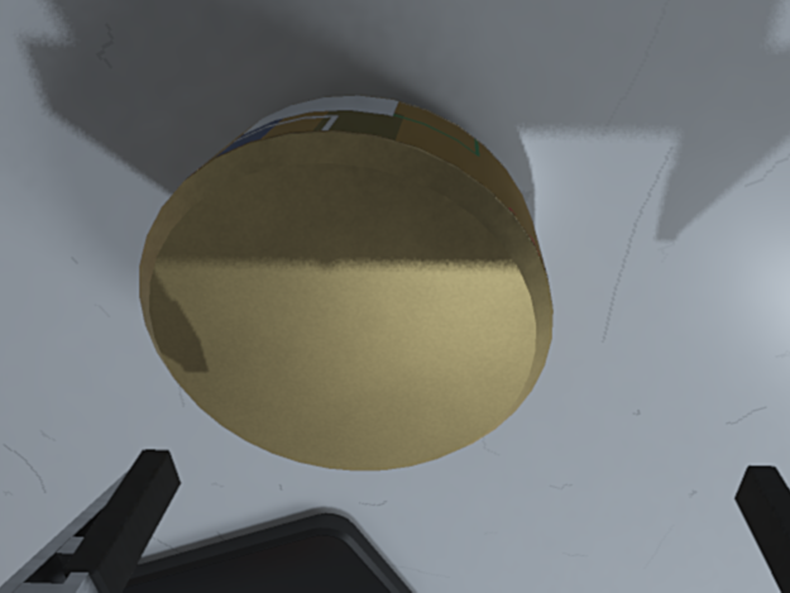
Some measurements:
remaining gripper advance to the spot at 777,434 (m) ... 0.057
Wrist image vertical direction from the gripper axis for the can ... up
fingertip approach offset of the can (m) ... 0.020
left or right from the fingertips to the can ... left
